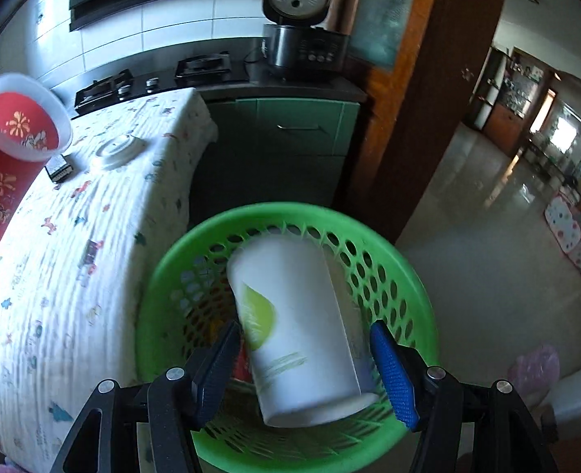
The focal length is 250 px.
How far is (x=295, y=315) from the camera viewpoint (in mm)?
95

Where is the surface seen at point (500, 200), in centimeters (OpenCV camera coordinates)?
(212.5, -43.9, 190.2)

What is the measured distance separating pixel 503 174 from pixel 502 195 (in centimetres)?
81.4

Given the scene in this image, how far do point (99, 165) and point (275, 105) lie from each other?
52.3cm

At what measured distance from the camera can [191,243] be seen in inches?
9.26

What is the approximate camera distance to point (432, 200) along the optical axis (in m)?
1.629

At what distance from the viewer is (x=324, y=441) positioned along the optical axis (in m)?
0.163

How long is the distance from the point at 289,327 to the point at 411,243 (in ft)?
4.604

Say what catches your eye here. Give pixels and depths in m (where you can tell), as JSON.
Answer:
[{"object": "green cabinet", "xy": [288, 146], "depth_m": 0.783}, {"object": "white plastic lid", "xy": [118, 148], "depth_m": 0.299}, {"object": "gas hob", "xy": [157, 76]}, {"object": "green perforated basket", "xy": [411, 285], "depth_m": 0.228}, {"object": "rice cooker", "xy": [296, 27]}, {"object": "small dark box", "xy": [59, 168]}]

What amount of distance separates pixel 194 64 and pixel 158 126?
1.720 ft

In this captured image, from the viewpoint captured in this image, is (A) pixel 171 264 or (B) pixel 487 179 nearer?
(A) pixel 171 264

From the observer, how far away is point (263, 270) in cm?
10.8

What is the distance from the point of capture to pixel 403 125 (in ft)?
2.132

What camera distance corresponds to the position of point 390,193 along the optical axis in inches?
34.24

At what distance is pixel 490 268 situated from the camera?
4.151 ft

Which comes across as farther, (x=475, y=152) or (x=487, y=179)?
(x=475, y=152)

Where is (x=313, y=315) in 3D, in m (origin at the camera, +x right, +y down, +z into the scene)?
(0.009, 0.031, 0.095)

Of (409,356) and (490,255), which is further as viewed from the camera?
(490,255)
